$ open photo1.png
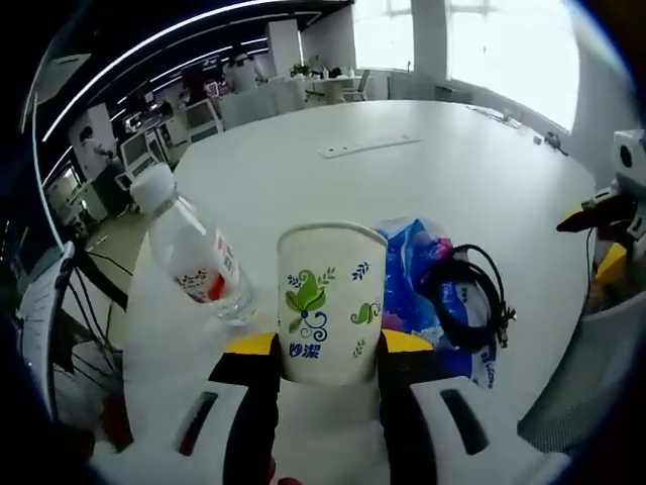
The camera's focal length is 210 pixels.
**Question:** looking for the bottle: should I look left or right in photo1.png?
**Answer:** left

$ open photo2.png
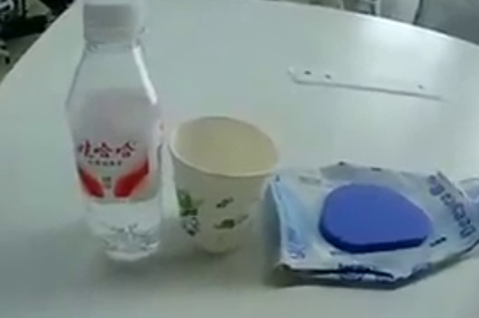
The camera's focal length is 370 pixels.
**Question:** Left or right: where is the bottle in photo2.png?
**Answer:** left

